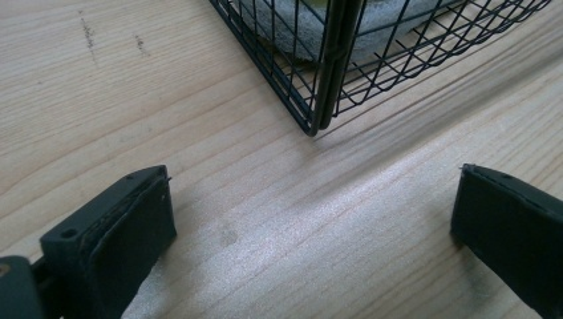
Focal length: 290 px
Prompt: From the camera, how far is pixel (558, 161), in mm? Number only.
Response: 109

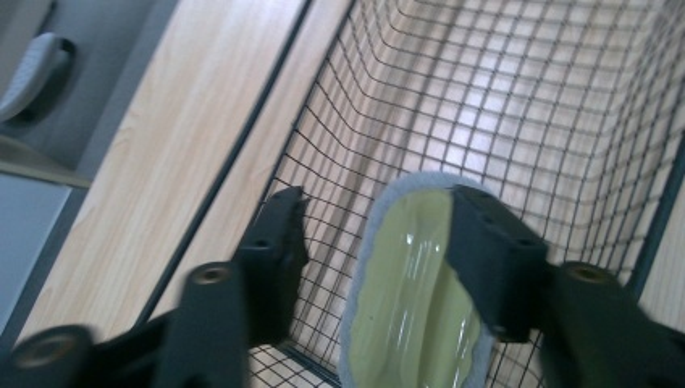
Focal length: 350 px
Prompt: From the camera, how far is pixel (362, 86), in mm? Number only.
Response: 255

